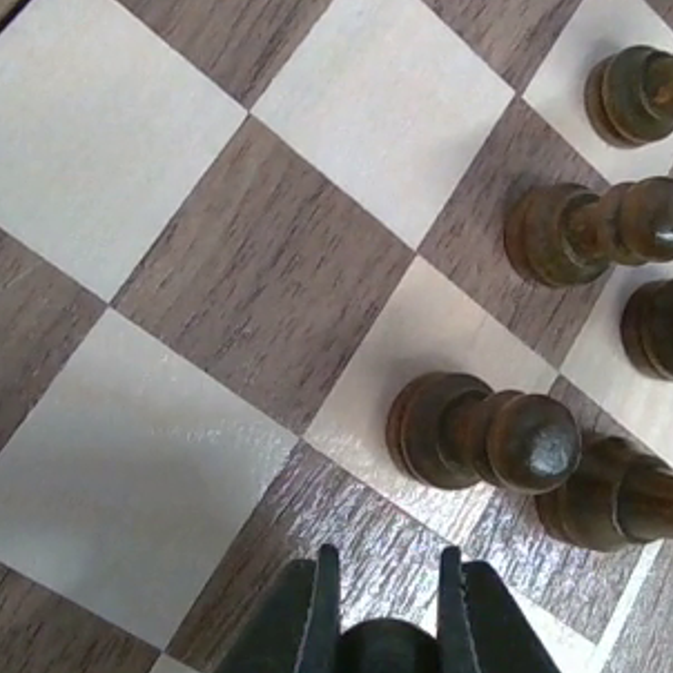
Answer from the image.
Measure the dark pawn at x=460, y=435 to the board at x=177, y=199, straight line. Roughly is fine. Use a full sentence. From the dark pawn at x=460, y=435 to the board at x=177, y=199 it is 2 in.
